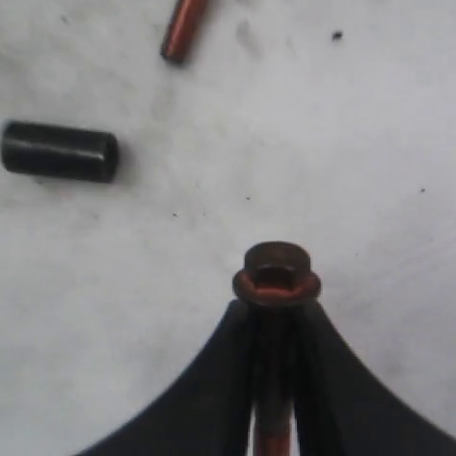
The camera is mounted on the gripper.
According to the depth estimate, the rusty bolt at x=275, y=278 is eleven centimetres from the camera.
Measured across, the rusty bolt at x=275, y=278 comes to two centimetres.
